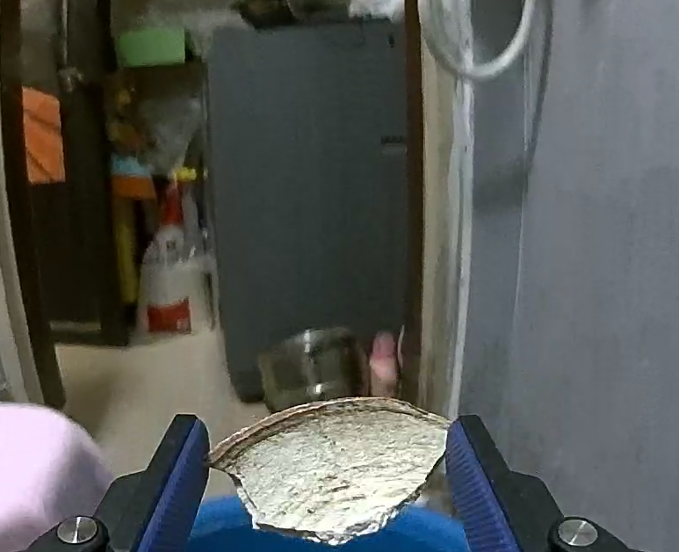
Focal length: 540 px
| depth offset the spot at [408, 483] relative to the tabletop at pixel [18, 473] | -13.9 cm |
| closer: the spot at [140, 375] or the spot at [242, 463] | the spot at [242, 463] |
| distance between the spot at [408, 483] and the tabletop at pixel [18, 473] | 25.2 cm |
